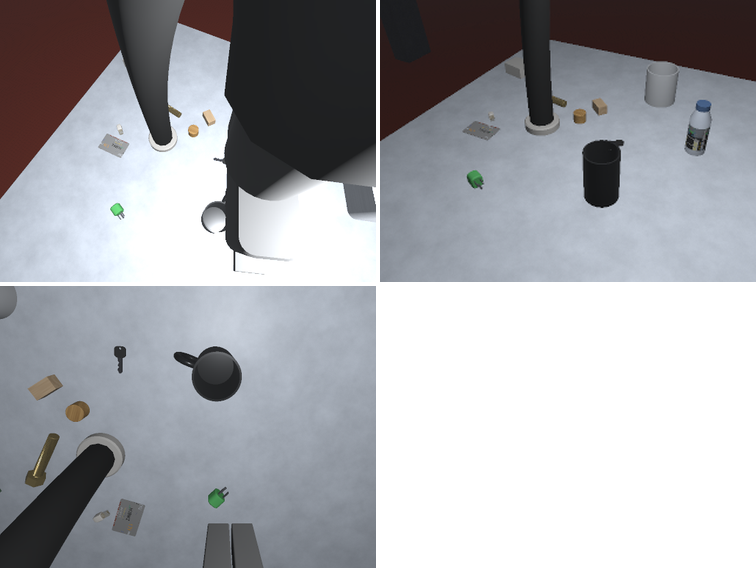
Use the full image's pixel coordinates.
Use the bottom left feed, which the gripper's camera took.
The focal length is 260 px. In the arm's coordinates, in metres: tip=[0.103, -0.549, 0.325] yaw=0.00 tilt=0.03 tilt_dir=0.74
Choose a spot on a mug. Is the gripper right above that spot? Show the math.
Mug: pixel (213, 372)
Going straight down, the gripper lands at: (215, 375)
Offset right in the picture ≈ -0.003 m
Offset up in the picture ≈ 0.005 m
Picture right, in the arm's axes = (cos(yaw), sin(yaw)) = (cos(0.00), sin(0.00)) = (1.000, 0.000)
Picture up, in the arm's axes = (-sin(yaw), cos(yaw)) = (0.000, 1.000)
Move = offset right × picture right + offset up × picture up = -0.003 × (1.000, 0.000) + 0.005 × (0.000, 1.000) = (-0.003, 0.005) m
New position = tip + move = (0.103, -0.549) + (-0.003, 0.005) = (0.100, -0.544) m
Length of the move = √((-0.003)² + 0.005²) = 0.006 m
Lined up (within 0.02 m)? 0.006 < 0.02, so yes
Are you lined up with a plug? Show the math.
Plug: pixel (217, 497)
Going straight down, the gripper lands at: (215, 375)
Offset right in the picture ≈ 0.002 m
Offset up in the picture ≈ -0.243 m
Picture right, in the arm's axes = (cos(yaw), sin(yaw)) = (cos(0.00), sin(0.00)) = (1.000, 0.000)
Picture up, in the arm's axes = (-sin(yaw), cos(yaw)) = (0.000, 1.000)
Move = offset right × picture right + offset up × picture up = 0.002 × (1.000, 0.000) + (-0.243) × (0.000, 1.000) = (0.002, -0.243) m
New position = tip + move = (0.103, -0.549) + (0.002, -0.243) = (0.105, -0.792) m
Length of the move = √(0.002² + (-0.243)²) = 0.243 m
Lined up (within 0.02 m)? 0.243 ≥ 0.02, so no
